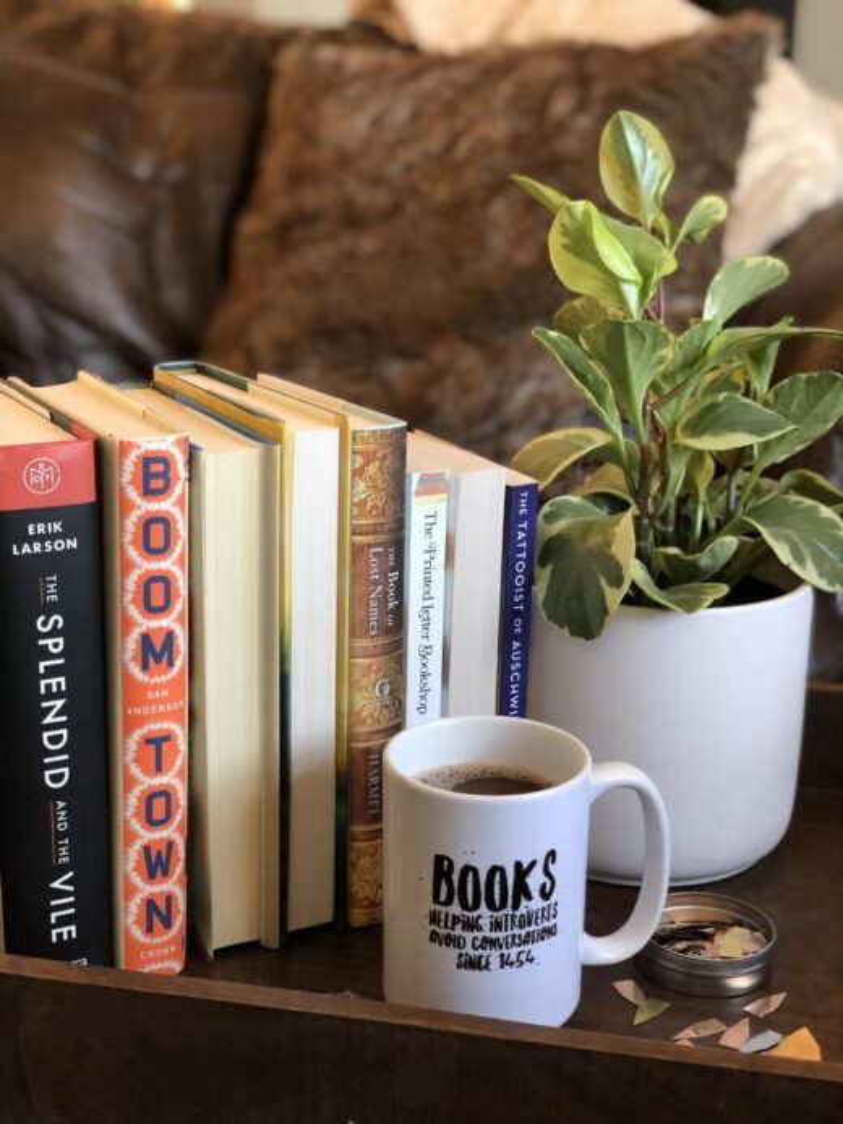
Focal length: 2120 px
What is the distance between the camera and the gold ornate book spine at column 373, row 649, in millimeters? 944mm
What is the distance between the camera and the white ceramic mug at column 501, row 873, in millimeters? 851mm
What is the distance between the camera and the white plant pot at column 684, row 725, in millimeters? 968mm
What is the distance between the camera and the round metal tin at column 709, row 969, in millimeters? 918mm
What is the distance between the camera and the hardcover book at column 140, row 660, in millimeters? 891mm
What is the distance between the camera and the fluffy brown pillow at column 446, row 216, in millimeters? 1650mm
